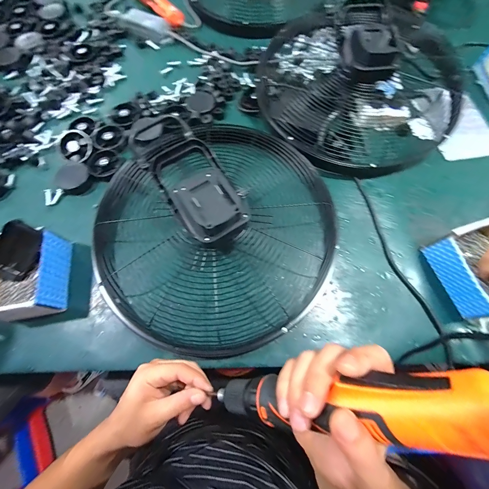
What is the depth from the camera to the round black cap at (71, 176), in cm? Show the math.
Edge pixels: (54, 179), (93, 179)
True size parallel to the image plane ≈ 8.1 cm
Apparent size = 93 - 54 = 39 px
Focal length ≈ 250 px
Depth = focal length · true size / apparent size = 250 · 8.1 / 39 = 51.9 cm
